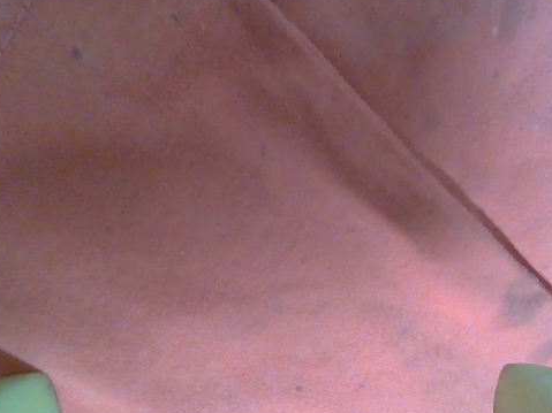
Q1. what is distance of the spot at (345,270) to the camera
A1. around 12 centimeters

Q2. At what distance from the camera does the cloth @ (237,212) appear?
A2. around 10 centimeters

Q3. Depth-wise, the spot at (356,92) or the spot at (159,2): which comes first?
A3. the spot at (159,2)

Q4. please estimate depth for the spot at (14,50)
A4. around 8 centimeters

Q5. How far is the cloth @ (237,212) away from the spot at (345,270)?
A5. around 4 centimeters

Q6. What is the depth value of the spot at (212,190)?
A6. around 10 centimeters

